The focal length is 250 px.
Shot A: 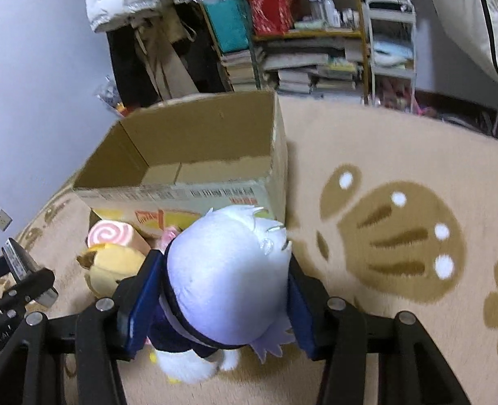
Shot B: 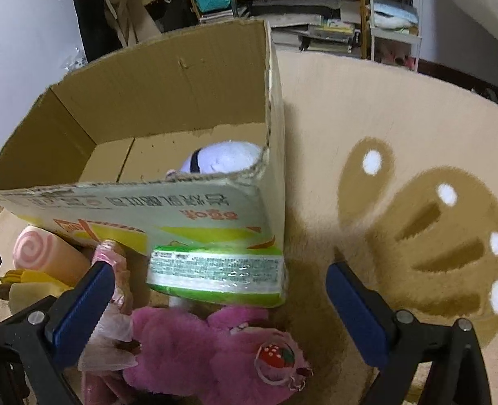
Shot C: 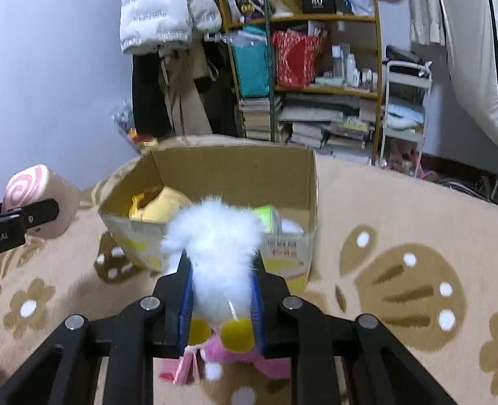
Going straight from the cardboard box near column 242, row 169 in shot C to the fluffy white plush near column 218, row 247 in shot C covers 25 cm.
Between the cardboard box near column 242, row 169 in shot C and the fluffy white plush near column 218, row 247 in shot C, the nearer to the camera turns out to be the fluffy white plush.
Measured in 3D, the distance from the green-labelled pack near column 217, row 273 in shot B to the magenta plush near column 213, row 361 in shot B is 5 cm.
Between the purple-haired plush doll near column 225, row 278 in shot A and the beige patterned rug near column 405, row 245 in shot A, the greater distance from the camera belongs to the beige patterned rug.
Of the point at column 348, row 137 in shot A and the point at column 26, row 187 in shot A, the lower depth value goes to the point at column 348, row 137 in shot A.
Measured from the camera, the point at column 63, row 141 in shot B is 23 cm away.
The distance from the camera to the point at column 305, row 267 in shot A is 26 cm.
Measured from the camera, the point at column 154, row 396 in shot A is 19 cm away.
